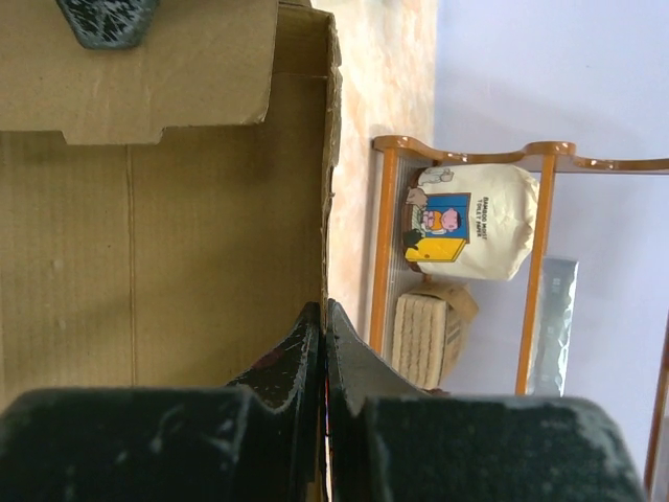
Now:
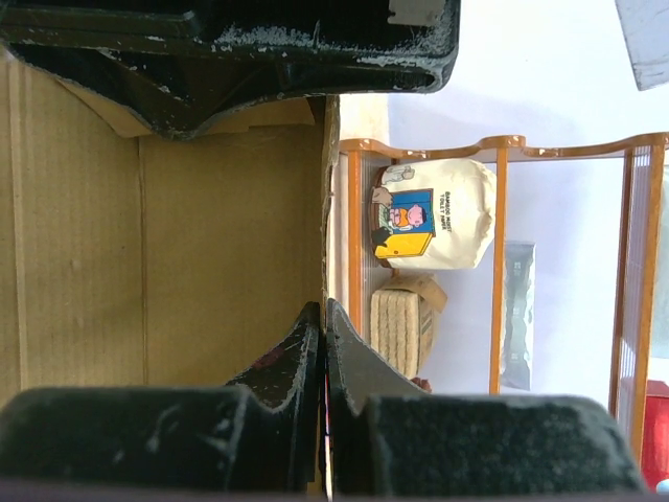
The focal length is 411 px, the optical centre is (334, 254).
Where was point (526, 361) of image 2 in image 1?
[557, 384]
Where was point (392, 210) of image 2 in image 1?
[426, 212]
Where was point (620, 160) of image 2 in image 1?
out of view
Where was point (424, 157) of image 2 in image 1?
[465, 160]
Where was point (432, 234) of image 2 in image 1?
[466, 241]
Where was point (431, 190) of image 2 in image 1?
[468, 195]
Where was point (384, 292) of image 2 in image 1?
[411, 296]
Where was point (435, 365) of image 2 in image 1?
[460, 379]
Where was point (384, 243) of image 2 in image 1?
[415, 245]
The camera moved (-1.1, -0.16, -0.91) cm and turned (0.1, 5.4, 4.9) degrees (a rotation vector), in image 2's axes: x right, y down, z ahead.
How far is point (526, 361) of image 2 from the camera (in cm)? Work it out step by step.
Match in image 1: (557, 384)
Lens distortion: small
With the camera's turn undone = (557, 384) rotated by (-0.1, -5.4, -4.9) degrees = (519, 362)
Parallax in x = 519 − 526 = -7 px, too small to triangulate
Depth ≈ 45.9 cm
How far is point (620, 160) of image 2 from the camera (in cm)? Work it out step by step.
Match in image 1: out of view, so can't triangulate
Depth ≈ 51.6 cm
